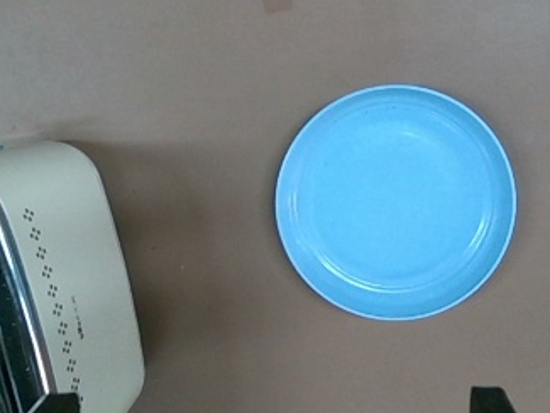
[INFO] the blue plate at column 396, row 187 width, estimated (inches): 7.8
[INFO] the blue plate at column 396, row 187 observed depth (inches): 21.9
